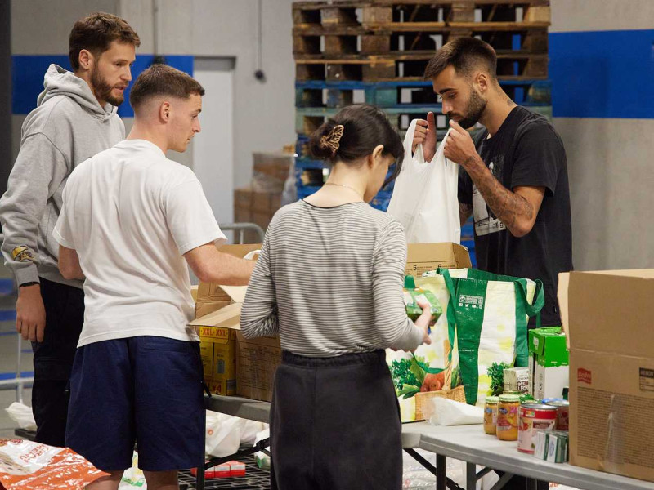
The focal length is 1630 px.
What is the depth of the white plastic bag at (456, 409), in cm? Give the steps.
Endpoints: (430, 410), (483, 416)
True size ≈ 15.3 cm
Apparent size = √((483 − 430)² + (416 − 410)²) = 53 px
Distance from the camera = focal length × true size / apparent size = 1630 × 15.3 / 53 = 470.5 cm
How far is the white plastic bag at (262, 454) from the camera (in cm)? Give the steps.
Endpoints: (264, 424), (266, 470)
True size ≈ 22.2 cm
Apparent size = √((266 − 264)² + (470 − 424)²) = 46 px
Distance from the camera = focal length × true size / apparent size = 1630 × 22.2 / 46 = 786.7 cm
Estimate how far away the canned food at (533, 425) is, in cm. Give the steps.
Endpoints: (532, 403), (532, 453)
True size ≈ 12.7 cm
Apparent size = 453 − 403 = 50 px
Distance from the camera = focal length × true size / apparent size = 1630 × 12.7 / 50 = 414.0 cm
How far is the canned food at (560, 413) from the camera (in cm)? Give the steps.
Endpoints: (558, 398), (558, 430)
True size ≈ 7.9 cm
Apparent size = 430 − 398 = 32 px
Distance from the camera = focal length × true size / apparent size = 1630 × 7.9 / 32 = 402.4 cm
